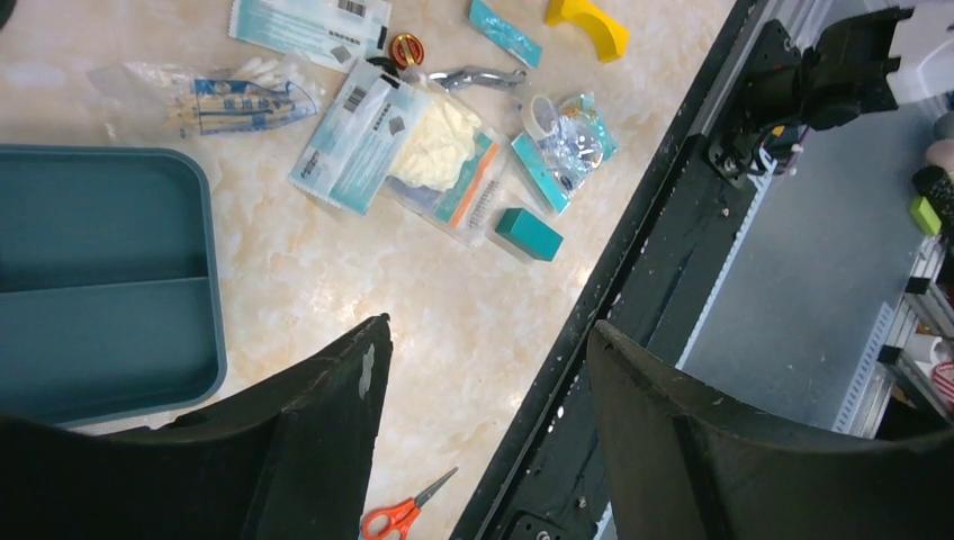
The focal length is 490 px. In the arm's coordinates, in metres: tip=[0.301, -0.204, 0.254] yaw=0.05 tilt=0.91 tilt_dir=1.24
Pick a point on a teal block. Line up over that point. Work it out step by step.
Teal block: pixel (524, 231)
Where the gripper would land: (346, 280)
Offset right in the picture ≈ 0.143 m
Offset up in the picture ≈ 0.039 m
Picture right, in the arm's axes = (cos(yaw), sin(yaw)) = (cos(0.05), sin(0.05)) = (0.999, 0.050)
Picture up, in the arm's axes = (-sin(yaw), cos(yaw)) = (-0.050, 0.999)
Move = offset right × picture right + offset up × picture up = 0.143 × (0.999, 0.050) + 0.039 × (-0.050, 0.999) = (0.141, 0.046) m
Target = tip + move = (0.301, -0.204) + (0.141, 0.046) = (0.442, -0.158) m
Length of the move = √(0.141² + 0.046²) = 0.148 m
Lined up before moving (within 0.02 m)? 0.148 ≥ 0.02, so no
